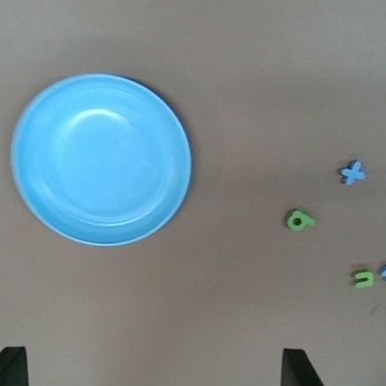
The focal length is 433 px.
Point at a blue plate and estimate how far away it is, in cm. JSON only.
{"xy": [101, 157], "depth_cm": 50.6}
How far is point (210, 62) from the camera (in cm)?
47.9
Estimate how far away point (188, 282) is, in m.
0.576
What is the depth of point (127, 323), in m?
0.595
